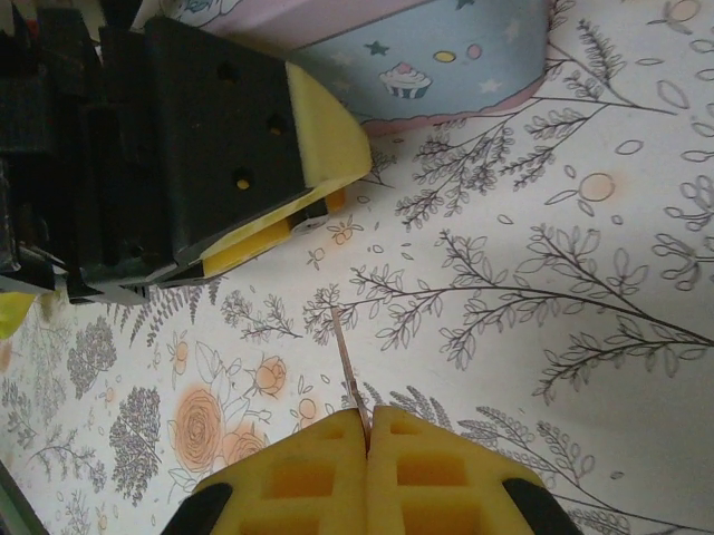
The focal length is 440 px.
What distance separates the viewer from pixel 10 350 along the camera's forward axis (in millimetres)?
407

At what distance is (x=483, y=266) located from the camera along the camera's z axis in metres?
0.143

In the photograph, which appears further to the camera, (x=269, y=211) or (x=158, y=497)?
(x=158, y=497)

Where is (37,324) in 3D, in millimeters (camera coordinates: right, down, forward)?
(-284, 51, 379)

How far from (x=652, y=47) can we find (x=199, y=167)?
132 mm

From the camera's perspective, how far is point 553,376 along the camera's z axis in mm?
124

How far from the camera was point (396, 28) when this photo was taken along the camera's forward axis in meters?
0.118

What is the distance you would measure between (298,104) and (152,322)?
0.654 ft

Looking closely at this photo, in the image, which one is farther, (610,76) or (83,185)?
(610,76)

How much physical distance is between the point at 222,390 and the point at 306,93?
0.151 metres

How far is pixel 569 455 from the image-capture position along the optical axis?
11.7cm

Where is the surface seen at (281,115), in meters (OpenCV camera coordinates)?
(-0.020, -0.039, 0.111)

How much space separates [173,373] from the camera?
23.7cm

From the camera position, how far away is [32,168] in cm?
9.2

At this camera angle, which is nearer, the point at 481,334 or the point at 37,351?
the point at 481,334

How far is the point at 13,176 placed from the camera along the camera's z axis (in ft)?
0.297

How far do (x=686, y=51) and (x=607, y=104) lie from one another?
0.073 feet

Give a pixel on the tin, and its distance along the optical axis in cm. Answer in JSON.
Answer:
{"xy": [446, 56], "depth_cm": 12.6}
